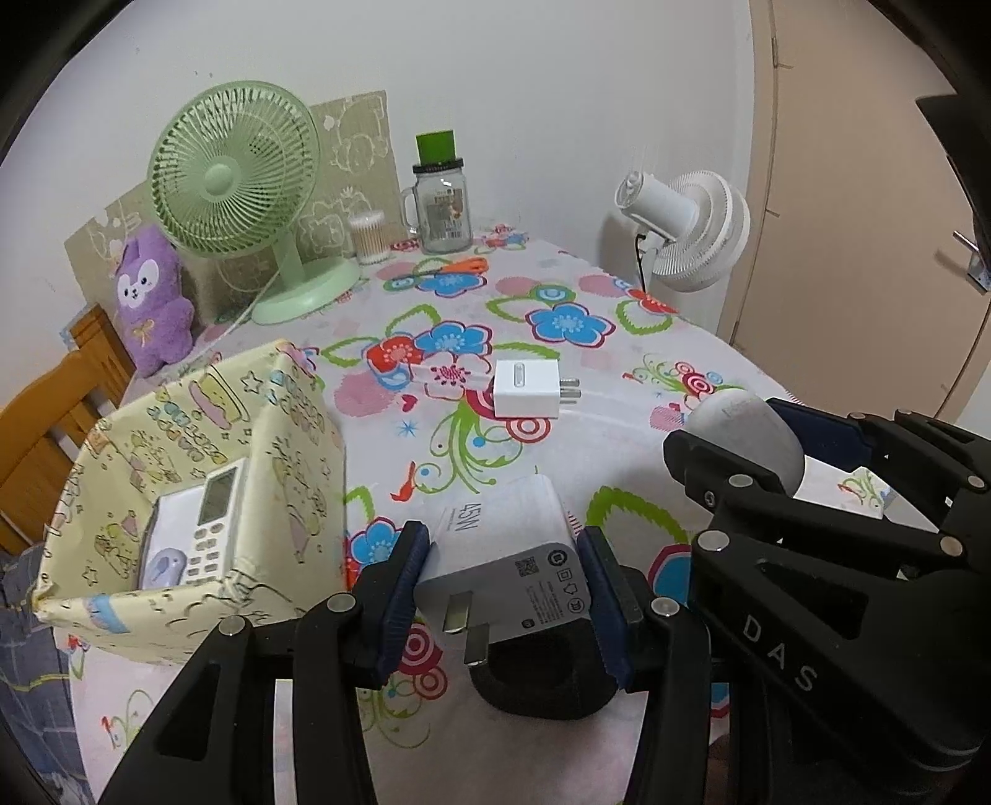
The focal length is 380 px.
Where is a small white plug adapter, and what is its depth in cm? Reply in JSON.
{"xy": [528, 391], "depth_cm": 25.2}
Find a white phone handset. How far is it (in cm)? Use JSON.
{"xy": [207, 527], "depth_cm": 18.5}
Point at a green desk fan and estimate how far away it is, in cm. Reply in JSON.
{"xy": [241, 187], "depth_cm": 26.0}
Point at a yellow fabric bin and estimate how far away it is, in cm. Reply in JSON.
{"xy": [298, 435], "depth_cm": 17.1}
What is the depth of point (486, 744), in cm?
13.1
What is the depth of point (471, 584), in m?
0.095
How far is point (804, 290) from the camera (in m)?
0.825
